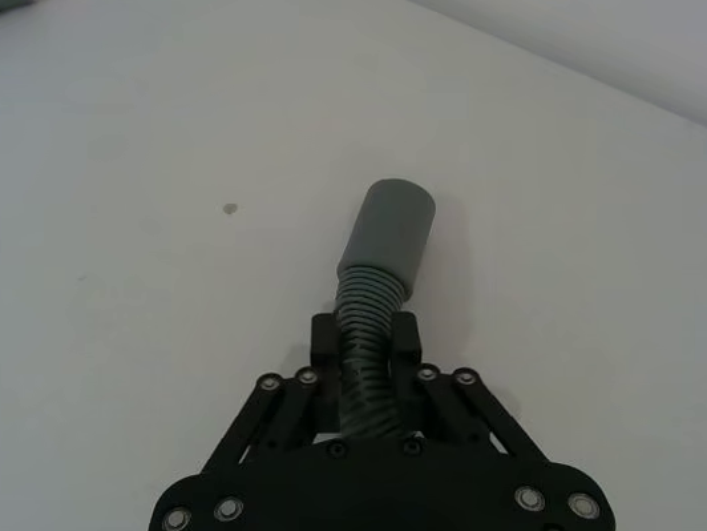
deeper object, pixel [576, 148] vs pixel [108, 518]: pixel [576, 148]
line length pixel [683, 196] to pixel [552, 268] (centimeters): 6.3
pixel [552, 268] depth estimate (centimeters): 19.1
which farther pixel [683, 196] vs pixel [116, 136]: pixel [116, 136]
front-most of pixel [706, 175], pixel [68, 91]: pixel [706, 175]
